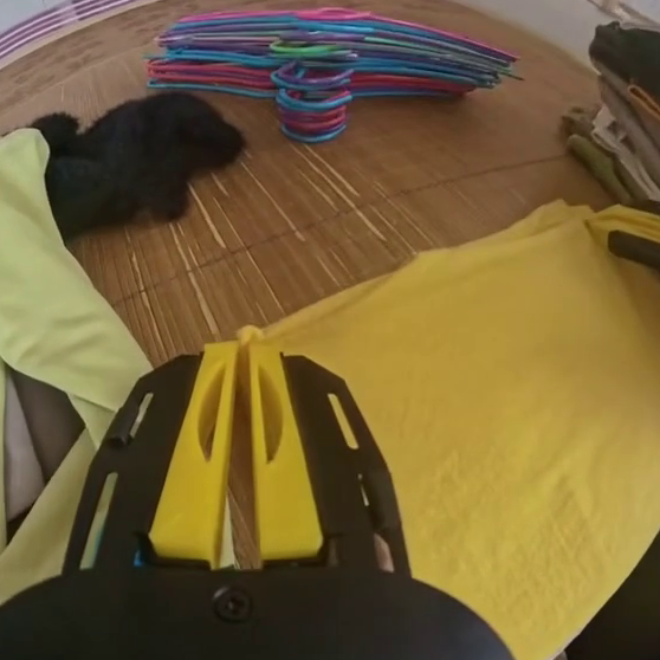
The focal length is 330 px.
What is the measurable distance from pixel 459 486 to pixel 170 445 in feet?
0.484

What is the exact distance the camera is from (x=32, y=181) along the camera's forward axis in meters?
0.177

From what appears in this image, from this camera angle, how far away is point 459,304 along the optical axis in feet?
0.718

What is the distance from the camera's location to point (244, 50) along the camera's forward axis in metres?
0.312

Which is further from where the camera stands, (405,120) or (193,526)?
(405,120)

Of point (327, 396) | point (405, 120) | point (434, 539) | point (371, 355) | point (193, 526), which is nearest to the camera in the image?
point (193, 526)

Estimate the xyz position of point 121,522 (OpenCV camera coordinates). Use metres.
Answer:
(-0.041, 0.041, 0.053)

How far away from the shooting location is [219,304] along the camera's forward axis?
0.210 metres

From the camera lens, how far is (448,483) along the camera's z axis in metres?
0.160

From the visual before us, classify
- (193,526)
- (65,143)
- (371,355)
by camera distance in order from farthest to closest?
(65,143), (371,355), (193,526)

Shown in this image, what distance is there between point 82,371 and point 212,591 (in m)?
0.137

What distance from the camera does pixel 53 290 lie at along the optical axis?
0.480 feet

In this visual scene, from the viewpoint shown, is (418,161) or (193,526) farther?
(418,161)

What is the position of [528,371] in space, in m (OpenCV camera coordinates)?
(0.127, 0.025, 0.198)

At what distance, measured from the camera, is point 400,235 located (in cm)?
25.6

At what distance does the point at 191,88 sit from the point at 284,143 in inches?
8.81

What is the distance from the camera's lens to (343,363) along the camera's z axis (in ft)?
0.648

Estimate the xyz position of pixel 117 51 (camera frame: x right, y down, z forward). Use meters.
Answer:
(-0.463, -0.698, 0.532)

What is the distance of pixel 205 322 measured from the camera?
203 mm

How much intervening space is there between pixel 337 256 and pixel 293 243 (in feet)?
0.110

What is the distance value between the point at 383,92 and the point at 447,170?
0.550 feet

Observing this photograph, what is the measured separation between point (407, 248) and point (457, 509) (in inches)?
6.98

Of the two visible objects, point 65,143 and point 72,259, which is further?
point 65,143
